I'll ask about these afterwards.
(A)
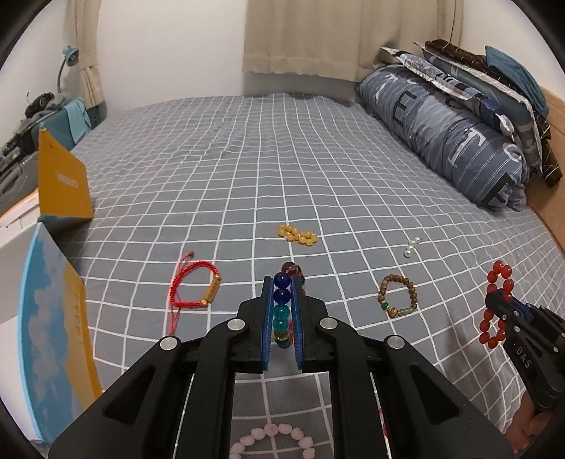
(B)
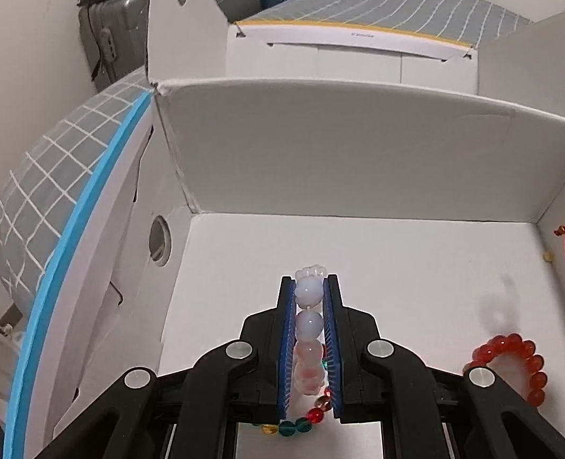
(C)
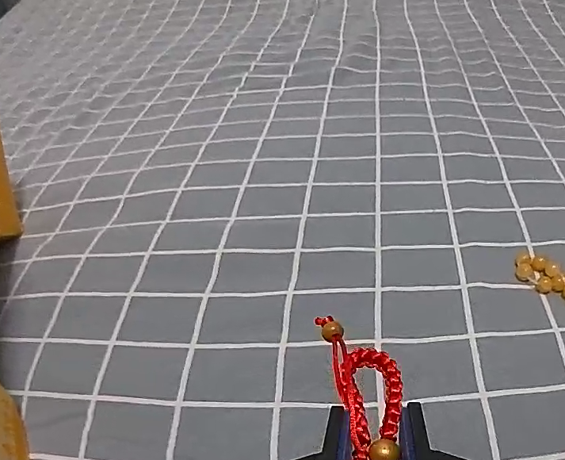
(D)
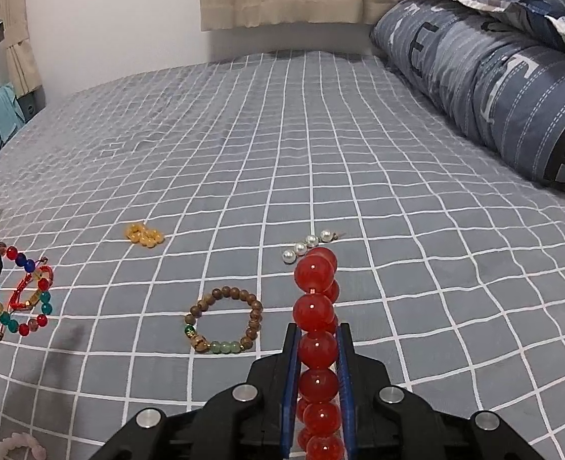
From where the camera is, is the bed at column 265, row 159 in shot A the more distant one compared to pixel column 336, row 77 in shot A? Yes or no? no
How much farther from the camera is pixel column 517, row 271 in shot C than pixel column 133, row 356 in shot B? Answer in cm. 10.3 centimeters
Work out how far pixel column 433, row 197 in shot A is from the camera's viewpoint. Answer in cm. 42.8 centimeters
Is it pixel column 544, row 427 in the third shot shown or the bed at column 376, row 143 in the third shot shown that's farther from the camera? the bed at column 376, row 143 in the third shot shown
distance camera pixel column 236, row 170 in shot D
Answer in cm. 44.7 centimeters
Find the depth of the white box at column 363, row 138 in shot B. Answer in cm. 20.1 centimeters
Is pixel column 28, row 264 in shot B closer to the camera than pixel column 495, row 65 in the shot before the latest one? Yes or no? yes
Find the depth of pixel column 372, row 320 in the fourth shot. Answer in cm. 21.9 centimeters
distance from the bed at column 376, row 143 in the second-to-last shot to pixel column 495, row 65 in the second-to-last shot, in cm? 25.6 centimeters
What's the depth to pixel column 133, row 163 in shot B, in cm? 16.2 centimeters
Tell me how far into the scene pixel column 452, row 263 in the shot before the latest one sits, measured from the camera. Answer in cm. 28.2 centimeters
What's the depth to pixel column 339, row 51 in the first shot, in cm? 69.1 centimeters
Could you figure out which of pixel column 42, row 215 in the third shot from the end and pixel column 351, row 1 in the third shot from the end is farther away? pixel column 351, row 1 in the third shot from the end
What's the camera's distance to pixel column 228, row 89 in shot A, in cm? 89.8 centimeters
